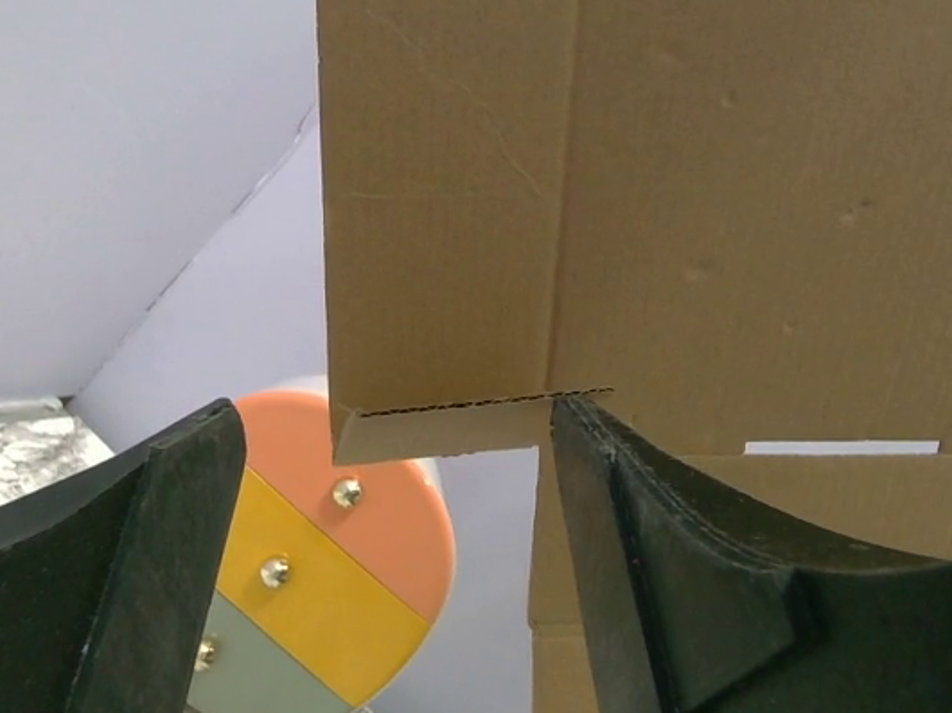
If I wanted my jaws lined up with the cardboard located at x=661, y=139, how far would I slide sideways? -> 5.7 cm to the right.
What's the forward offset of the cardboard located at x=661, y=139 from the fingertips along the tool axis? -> Roughly 4.3 cm.
